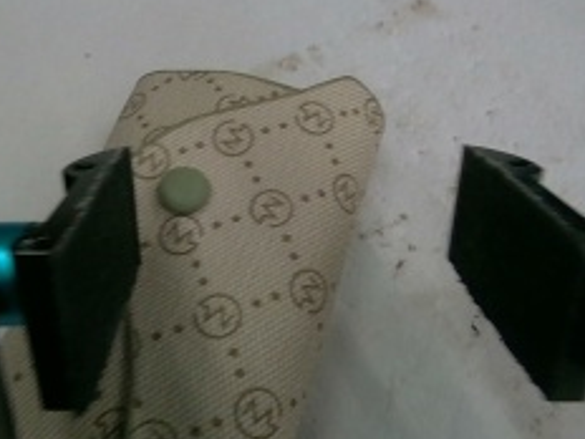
Distance from point (583, 240) to the spot at pixel (248, 228)? [millimetres]
Best guess: 54 mm.
How far into the scene is point (583, 240), counting from the camera? [millimetres]
Approximately 74 mm.
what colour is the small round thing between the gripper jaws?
Dull grey-green
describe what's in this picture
Black gripper jaws are open over a small green disc resting on a beige, fabric-like item printed with circled logos and dotted lines, on a stained pale surface.
Compute the norm of the vector from point (351, 119) to point (437, 208). [millimetres]
37 mm or so.
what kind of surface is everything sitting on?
A dirty, whitish surface
